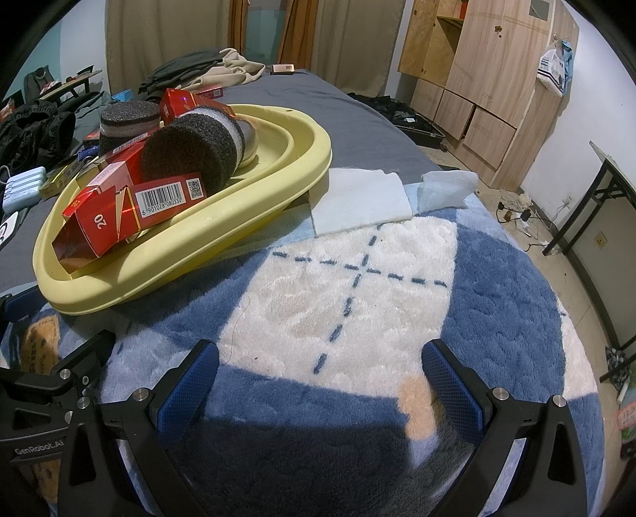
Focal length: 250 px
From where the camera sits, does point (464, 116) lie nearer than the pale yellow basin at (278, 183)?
Nope.
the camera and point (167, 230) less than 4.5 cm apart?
Nope.
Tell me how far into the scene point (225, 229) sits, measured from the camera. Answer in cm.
11.8 cm.
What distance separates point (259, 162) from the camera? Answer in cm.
20.6 cm.
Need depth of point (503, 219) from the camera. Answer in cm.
109.8 cm.
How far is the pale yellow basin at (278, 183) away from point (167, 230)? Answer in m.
0.068 m.
